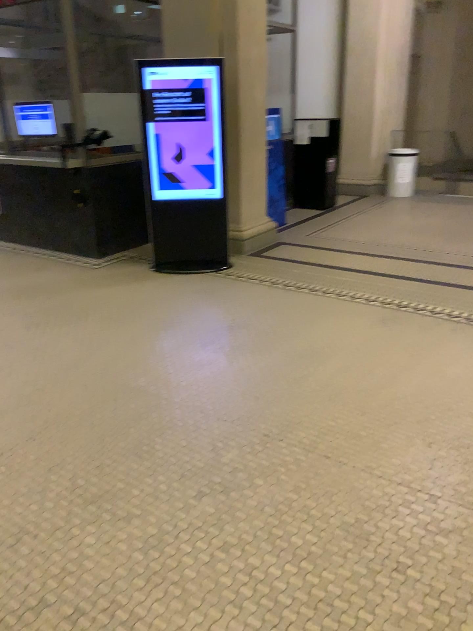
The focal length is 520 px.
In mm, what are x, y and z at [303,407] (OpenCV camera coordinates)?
(350, 508, 2707)

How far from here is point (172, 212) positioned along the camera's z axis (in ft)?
15.7

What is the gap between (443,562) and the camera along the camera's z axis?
5.84 ft

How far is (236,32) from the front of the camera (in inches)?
193

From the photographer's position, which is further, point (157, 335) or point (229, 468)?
point (157, 335)

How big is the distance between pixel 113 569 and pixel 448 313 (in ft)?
9.80

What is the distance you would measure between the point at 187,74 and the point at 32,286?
2287mm

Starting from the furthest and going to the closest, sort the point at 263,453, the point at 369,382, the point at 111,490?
the point at 369,382
the point at 263,453
the point at 111,490

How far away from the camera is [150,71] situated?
14.7 ft

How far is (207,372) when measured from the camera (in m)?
3.07

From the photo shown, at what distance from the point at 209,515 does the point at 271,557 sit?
0.99 feet

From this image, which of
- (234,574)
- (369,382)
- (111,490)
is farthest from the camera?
(369,382)

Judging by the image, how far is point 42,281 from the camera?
4750mm

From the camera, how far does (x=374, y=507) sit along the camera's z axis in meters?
2.02

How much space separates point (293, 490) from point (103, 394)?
4.09 ft

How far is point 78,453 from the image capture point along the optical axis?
7.77 feet

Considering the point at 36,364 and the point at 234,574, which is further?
the point at 36,364

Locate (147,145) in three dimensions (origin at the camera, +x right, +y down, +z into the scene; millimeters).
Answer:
(-790, -1470, 4711)

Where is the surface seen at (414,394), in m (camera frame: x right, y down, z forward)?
(0.96, 0.46, 2.81)

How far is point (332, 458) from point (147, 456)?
0.82m

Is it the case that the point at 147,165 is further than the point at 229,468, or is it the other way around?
the point at 147,165

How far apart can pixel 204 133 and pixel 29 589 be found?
388 centimetres

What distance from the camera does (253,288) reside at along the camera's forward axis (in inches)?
176
